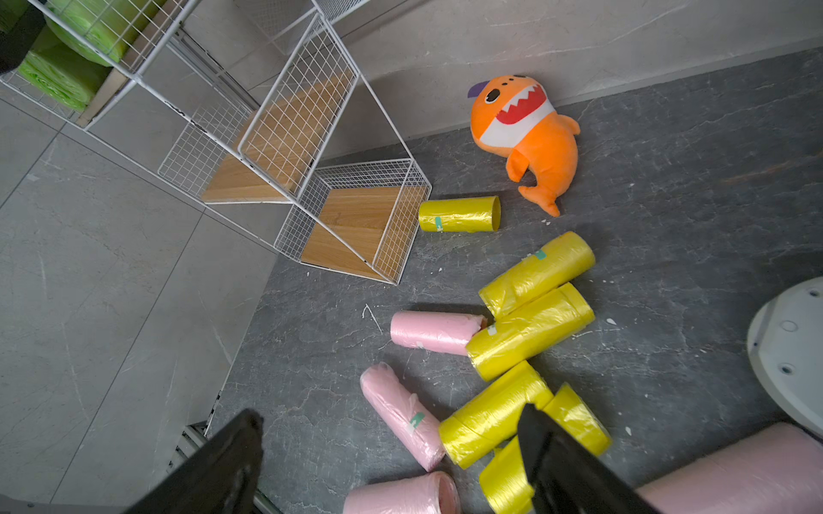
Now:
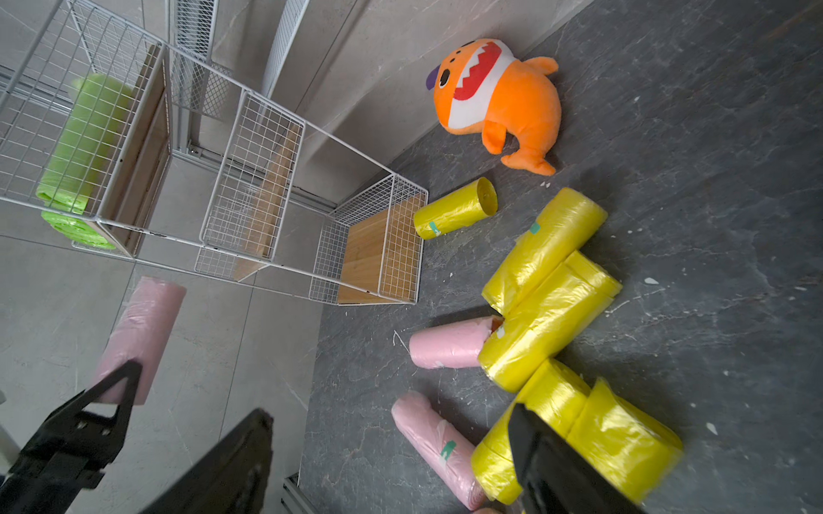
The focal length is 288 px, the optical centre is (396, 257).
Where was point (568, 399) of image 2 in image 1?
[539, 393]
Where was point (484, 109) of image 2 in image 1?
[518, 139]
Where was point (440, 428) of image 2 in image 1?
[412, 400]
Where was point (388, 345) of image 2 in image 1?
[356, 316]
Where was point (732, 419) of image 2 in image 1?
[643, 426]
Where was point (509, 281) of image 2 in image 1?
[510, 291]
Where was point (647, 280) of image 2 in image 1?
[608, 320]
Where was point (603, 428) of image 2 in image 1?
[566, 419]
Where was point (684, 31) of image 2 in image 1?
[674, 151]
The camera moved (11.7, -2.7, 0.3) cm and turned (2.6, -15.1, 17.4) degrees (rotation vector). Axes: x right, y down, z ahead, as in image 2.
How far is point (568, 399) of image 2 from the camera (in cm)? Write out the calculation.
Match in image 1: (539, 393)
Lens distortion: small, but non-square pixels can throw off triangulation
Estimated depth ≈ 24.6 cm
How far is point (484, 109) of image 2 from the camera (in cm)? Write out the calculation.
Match in image 1: (518, 139)
Lens distortion: small, but non-square pixels can throw off triangulation
Estimated depth ≈ 38.0 cm
